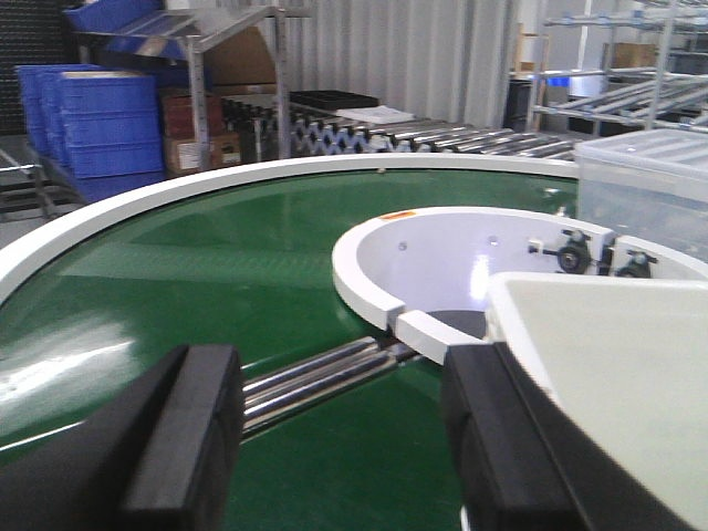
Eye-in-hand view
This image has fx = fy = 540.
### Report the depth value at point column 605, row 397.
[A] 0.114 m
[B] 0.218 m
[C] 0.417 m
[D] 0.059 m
[C] 0.417 m

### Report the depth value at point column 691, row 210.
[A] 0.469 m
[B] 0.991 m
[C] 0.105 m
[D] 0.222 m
[B] 0.991 m

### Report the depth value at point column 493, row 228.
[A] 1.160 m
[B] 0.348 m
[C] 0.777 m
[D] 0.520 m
[A] 1.160 m

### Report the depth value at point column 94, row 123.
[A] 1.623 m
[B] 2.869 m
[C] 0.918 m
[B] 2.869 m

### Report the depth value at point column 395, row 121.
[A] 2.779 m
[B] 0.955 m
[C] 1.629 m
[A] 2.779 m

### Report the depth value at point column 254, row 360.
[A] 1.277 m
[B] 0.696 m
[B] 0.696 m

